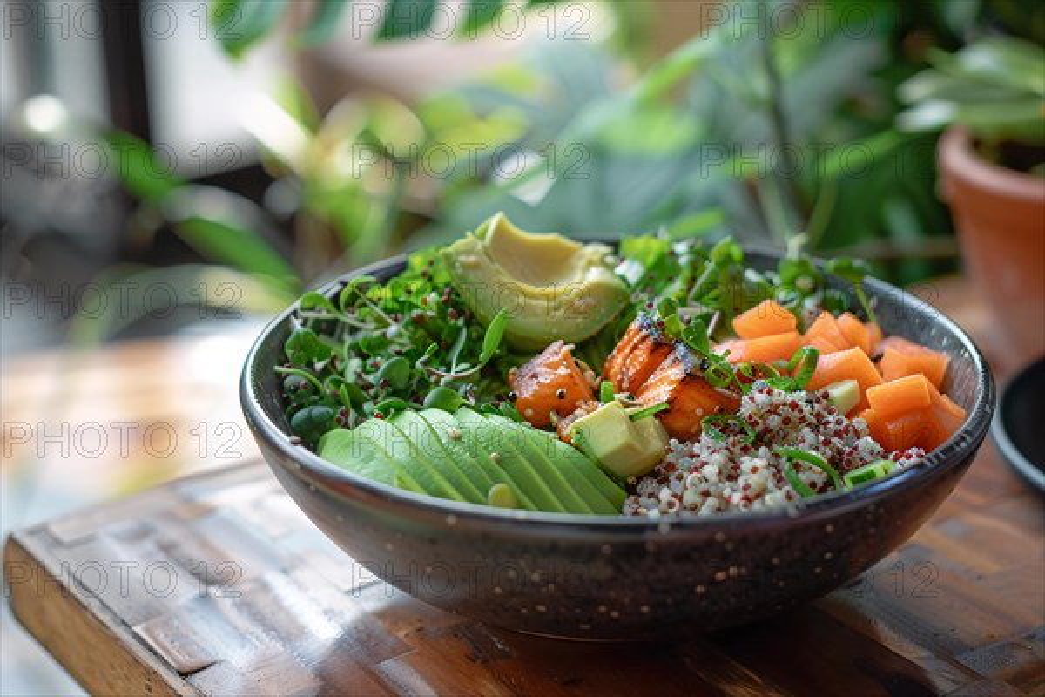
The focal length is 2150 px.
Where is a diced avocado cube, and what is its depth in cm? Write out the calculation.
Position in the image: (620, 439)
Edge pixels: (573, 424), (662, 453)
Size in pixels = √((662 - 573)² + (453 - 424)²) = 94 px
Real size ≈ 2.5 cm
Depth = focal length · real size / size in pixels = 2150 · 2.5 / 94 = 57.2 cm
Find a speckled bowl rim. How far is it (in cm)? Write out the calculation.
Position in the image: (622, 525)
Edge pixels: (256, 436), (977, 446)
Size in pixels = √((977 - 256)² + (446 - 436)²) = 721 px
Real size ≈ 18.2 cm
Depth = focal length · real size / size in pixels = 2150 · 18.2 / 721 = 54.3 cm
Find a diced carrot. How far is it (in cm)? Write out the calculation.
Position in the image: (915, 420)
Edge pixels: (868, 427), (964, 413)
Size in pixels = √((964 - 868)² + (427 - 413)²) = 97 px
Real size ≈ 2.7 cm
Depth = focal length · real size / size in pixels = 2150 · 2.7 / 97 = 59.8 cm
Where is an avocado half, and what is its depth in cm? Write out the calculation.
Position in the image: (535, 283)
Edge pixels: (443, 253), (620, 309)
Size in pixels = √((620 - 443)² + (309 - 253)²) = 186 px
Real size ≈ 5.5 cm
Depth = focal length · real size / size in pixels = 2150 · 5.5 / 186 = 63.6 cm
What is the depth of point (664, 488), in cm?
55.8
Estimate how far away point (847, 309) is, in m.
0.665
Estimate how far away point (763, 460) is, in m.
0.558
